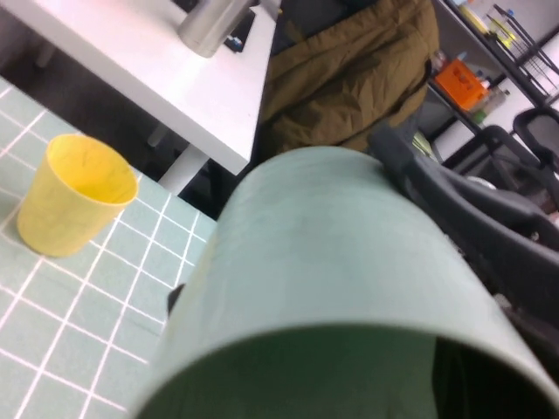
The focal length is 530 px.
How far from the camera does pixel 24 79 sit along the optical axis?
1.725 metres

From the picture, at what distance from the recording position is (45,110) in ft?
1.861

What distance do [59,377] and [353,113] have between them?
1.205 meters

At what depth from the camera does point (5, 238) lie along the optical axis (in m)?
0.426

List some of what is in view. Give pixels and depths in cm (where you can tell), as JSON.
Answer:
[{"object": "yellow cup", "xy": [73, 196], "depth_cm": 39.2}, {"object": "pale mint-green cup", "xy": [332, 253]}]

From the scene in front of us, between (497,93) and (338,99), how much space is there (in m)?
1.237

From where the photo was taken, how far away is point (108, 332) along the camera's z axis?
0.434 metres

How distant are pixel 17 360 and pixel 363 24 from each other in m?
1.368

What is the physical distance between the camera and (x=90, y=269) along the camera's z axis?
0.463 meters

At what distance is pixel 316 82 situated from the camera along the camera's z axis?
5.050 ft

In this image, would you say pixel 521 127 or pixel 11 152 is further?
pixel 521 127

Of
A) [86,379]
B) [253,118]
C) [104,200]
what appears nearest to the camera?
[86,379]

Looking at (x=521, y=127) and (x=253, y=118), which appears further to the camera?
(x=521, y=127)

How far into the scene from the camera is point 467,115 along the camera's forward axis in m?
2.379

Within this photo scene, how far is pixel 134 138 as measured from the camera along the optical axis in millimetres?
1921

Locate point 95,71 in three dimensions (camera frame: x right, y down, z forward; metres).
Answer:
(-0.255, -0.197, 0.735)

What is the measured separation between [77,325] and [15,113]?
0.242 metres

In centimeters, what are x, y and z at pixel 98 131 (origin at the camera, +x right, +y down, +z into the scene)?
(-61.8, -28.0, 180.1)
